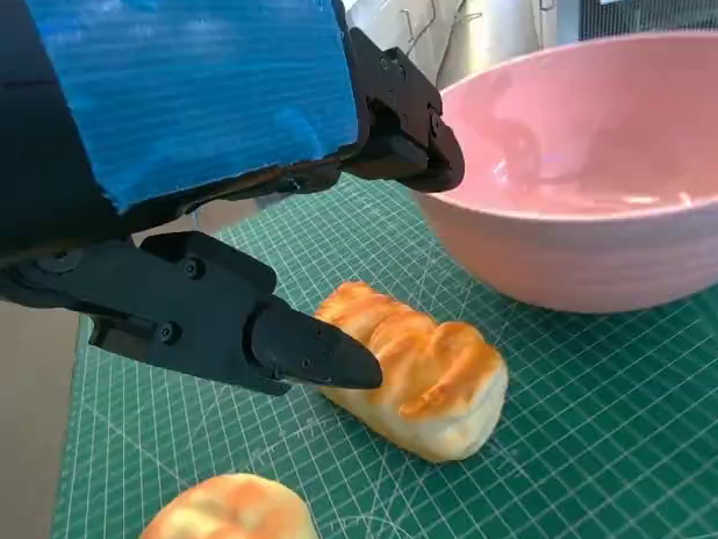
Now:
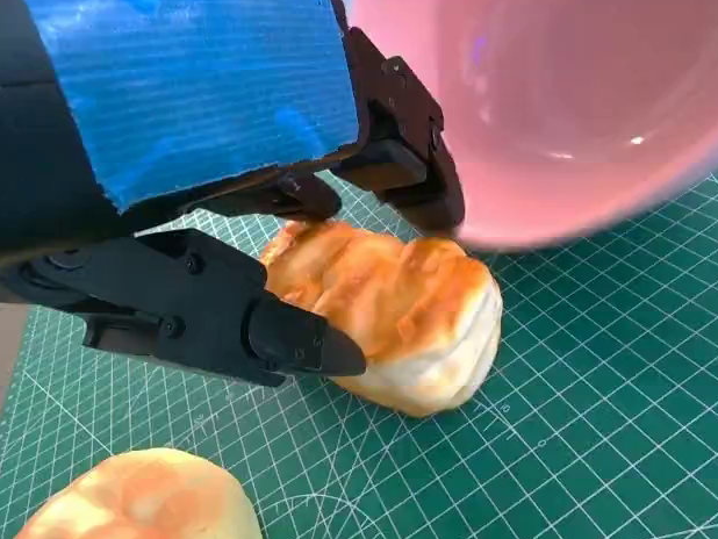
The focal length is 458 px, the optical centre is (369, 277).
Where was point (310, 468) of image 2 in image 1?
[358, 495]
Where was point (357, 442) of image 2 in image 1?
[395, 475]
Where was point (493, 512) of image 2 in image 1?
[506, 532]
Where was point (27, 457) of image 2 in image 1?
[96, 478]
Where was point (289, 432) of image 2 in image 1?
[338, 465]
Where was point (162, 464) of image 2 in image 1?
[253, 484]
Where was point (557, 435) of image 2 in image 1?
[554, 474]
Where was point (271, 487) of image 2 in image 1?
[325, 509]
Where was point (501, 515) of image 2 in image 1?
[512, 534]
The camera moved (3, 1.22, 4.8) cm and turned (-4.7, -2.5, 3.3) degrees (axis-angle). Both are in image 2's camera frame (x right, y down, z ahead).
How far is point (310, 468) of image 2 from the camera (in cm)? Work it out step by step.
Same point in image 1: (358, 495)
Lens distortion: small
With the camera's turn undone = (358, 495) rotated by (4.7, 2.5, -3.3) degrees = (389, 450)
Shift in x = 389 - 310 = 79 px
Pixels from centre = 389 - 369 = 20 px
Depth = (focal length × move right - pixels from centre × move ahead) / shift = (458 × 3 - 20 × 4.8) / 79 = (1374 - 96) / 79 = 1278 / 79 = 16.2 cm
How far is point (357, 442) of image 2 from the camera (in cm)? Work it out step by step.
Same point in image 1: (395, 475)
Lens distortion: small
With the camera's turn undone = (395, 475) rotated by (4.7, 2.5, -3.3) degrees = (424, 430)
Shift in x = 424 - 357 = 67 px
Pixels from centre = 424 - 369 = 55 px
Depth = (focal length × move right - pixels from centre × move ahead) / shift = (458 × 3 - 55 × 4.8) / 67 = (1374 - 264) / 67 = 1110 / 67 = 16.6 cm
